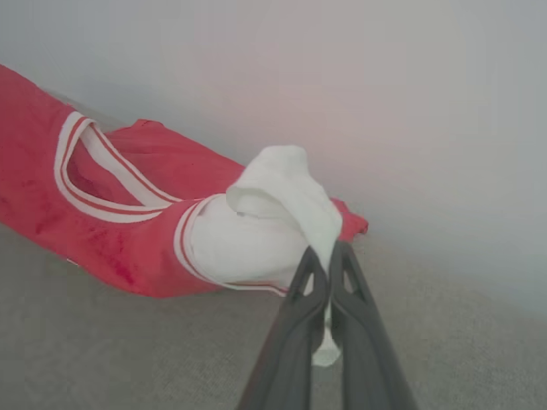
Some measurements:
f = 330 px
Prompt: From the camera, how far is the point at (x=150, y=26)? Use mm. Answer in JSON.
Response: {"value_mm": 445}

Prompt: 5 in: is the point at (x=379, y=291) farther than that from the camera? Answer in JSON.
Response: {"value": true}

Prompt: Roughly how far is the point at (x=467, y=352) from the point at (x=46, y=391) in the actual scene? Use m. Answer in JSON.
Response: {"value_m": 0.314}

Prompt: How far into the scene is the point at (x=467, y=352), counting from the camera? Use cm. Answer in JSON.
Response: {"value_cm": 25.7}

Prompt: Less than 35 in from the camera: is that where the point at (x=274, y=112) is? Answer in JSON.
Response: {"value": true}

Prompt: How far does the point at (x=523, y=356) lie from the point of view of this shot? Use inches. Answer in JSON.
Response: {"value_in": 10.1}

